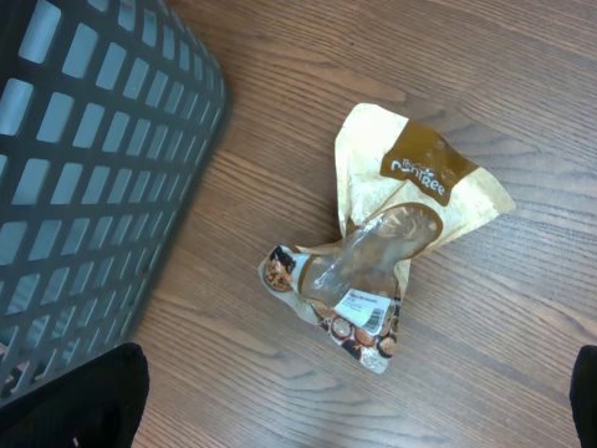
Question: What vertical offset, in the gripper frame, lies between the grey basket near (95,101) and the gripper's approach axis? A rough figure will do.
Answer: Up 3 centimeters.

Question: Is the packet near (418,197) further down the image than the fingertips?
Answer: No.

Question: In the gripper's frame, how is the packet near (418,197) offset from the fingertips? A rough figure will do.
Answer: Right 5 centimeters, down 5 centimeters, forward 23 centimeters.

